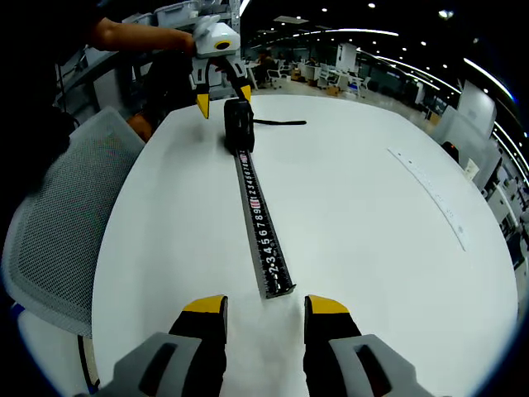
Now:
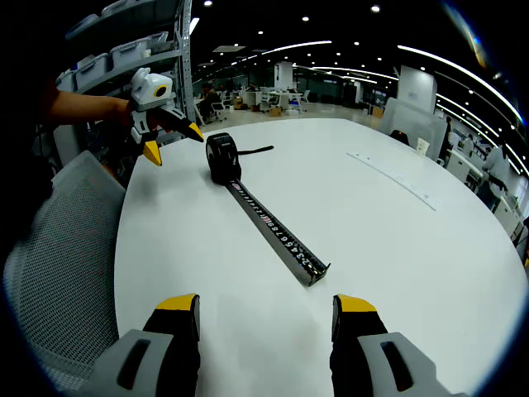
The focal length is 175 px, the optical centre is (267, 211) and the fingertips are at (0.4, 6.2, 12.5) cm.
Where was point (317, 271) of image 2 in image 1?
[281, 286]
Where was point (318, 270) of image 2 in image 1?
[282, 285]
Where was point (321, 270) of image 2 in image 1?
[286, 287]
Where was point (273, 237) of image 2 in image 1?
[251, 228]
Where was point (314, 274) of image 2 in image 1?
[276, 288]
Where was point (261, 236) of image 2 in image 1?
[244, 221]
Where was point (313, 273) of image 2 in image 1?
[275, 286]
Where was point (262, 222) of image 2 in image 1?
[249, 205]
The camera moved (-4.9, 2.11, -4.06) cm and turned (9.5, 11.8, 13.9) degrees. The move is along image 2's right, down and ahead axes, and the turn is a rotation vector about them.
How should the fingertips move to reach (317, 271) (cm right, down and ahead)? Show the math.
Same point in image 1: (281, 286)
Lens distortion: small
Without the rotation = (281, 286) rotated by (-9.5, -11.8, -13.9) degrees = (268, 321)
Disparity in y = 321 - 271 = 50 px
Pixels from centre = 321 - 211 = 110 px
Depth = (focal length · move down - pixels from centre · move ahead) / disparity = (175 · 2.11 - 110 · (-4.06)) / 50 = (369.25 - (-446.6)) / 50 = 815.85 / 50 = 16.3 cm
Right of the camera ≈ 5.0 cm
Down from the camera ≈ 6.0 cm
From the fingertips = (right, down, depth) - fingertips = (5.0, 6.0, 16.3) - (0.4, 6.2, 12.5) = (4.6, -0.2, 3.8) cm
Would closing now pinch that exact spot? no
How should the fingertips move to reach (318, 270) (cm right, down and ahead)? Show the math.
Same point in image 1: (282, 285)
Lens distortion: small
Without the rotation = (282, 285) rotated by (-9.5, -11.8, -13.9) degrees = (268, 319)
Disparity in x = 268 - 318 = -50 px
Pixels from centre = 268 - 267 = 1 px
Depth = (focal length · move right - pixels from centre · move ahead) / disparity = (175 · (-4.9) - 1 · (-4.06)) / (-50) = (-857.5 - (-4.06)) / (-50) = -853.44 / (-50) = 17.1 cm
Right of the camera ≈ 5.4 cm
Down from the camera ≈ 6.1 cm
From the fingertips = (right, down, depth) - fingertips = (5.4, 6.1, 17.1) - (0.4, 6.2, 12.5) = (5.0, -0.1, 4.6) cm
Would closing now pinch that exact spot? no
